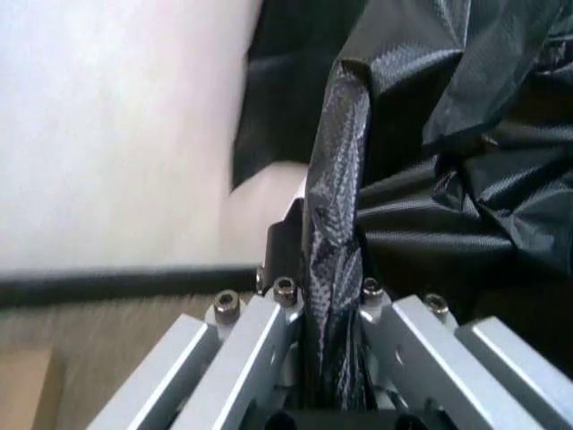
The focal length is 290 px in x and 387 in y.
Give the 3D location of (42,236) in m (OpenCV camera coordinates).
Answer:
(-0.287, 0.016, 0.337)

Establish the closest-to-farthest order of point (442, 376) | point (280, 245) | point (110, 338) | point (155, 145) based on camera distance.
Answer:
point (442, 376)
point (280, 245)
point (155, 145)
point (110, 338)

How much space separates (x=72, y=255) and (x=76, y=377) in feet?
0.394

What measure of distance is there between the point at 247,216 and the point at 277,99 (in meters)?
0.169

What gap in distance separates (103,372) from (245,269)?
223 millimetres

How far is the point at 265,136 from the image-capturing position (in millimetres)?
302

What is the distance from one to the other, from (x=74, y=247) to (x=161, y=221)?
107 millimetres

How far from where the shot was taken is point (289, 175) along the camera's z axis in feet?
1.300

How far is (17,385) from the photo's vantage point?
297 mm

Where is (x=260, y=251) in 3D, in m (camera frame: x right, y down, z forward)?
(-0.038, 0.041, 0.466)

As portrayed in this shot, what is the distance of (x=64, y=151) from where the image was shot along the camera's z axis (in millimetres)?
295

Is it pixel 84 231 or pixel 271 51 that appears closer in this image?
pixel 271 51

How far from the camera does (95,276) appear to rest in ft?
1.294

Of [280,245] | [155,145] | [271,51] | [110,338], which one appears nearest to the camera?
[280,245]

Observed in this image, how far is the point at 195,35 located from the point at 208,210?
173 mm

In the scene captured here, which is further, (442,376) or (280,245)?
(280,245)

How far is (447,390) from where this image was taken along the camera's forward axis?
62mm

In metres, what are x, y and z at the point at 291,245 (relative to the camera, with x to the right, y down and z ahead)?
(0.003, 0.008, 0.117)

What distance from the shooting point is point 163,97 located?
0.295 m

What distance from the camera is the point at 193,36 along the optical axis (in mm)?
275

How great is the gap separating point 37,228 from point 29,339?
0.133m

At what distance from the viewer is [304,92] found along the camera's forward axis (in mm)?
287
